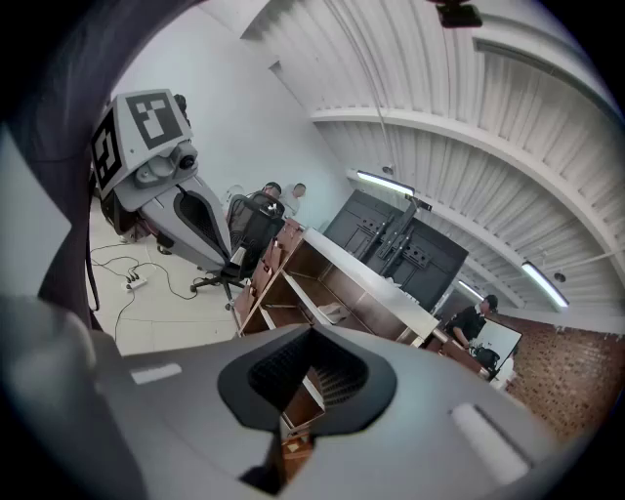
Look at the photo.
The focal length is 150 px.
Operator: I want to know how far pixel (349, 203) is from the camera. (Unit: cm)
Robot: Around 144.0 centimeters.
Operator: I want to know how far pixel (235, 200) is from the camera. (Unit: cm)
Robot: Around 101.5 centimeters.
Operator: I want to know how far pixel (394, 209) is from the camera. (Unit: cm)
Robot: Around 118.3 centimeters.
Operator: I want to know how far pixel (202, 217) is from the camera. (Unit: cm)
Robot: Around 15.2 centimeters.
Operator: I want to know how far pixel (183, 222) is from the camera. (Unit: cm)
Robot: Around 11.2 centimeters.
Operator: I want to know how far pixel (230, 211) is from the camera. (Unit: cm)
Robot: Around 104.5 centimeters.
